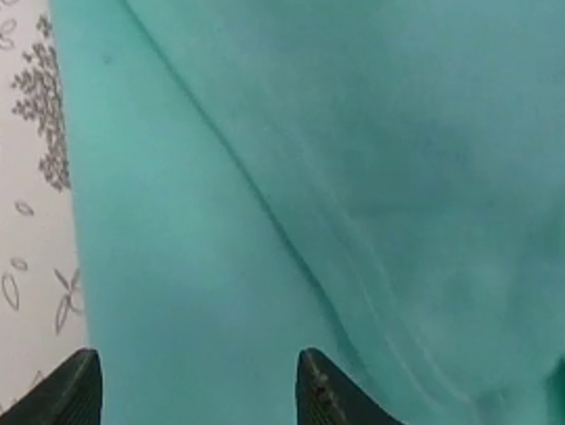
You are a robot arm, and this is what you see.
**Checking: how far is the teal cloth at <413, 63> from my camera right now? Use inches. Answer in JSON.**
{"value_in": 7.5}

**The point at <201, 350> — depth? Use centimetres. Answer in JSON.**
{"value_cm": 20.8}

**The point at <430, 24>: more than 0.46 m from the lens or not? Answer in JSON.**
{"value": false}

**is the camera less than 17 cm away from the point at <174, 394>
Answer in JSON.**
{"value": false}

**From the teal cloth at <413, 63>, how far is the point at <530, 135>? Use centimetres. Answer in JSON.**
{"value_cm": 3.0}

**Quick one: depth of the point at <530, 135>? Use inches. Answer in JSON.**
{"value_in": 7.3}

